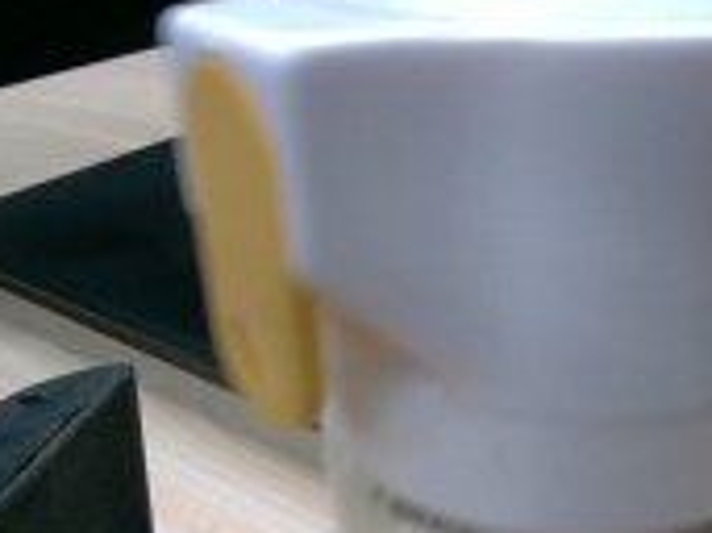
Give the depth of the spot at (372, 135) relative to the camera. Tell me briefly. The camera is 0.078 metres from the spot at (372, 135).
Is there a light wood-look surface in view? Yes, there is.
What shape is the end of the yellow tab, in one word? Rounded
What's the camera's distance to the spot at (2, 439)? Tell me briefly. 0.079 metres, roughly.
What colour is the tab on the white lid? Yellow
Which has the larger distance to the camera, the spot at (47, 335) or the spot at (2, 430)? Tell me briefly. The spot at (47, 335).
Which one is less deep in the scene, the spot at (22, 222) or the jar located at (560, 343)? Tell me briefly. Going with the jar located at (560, 343).
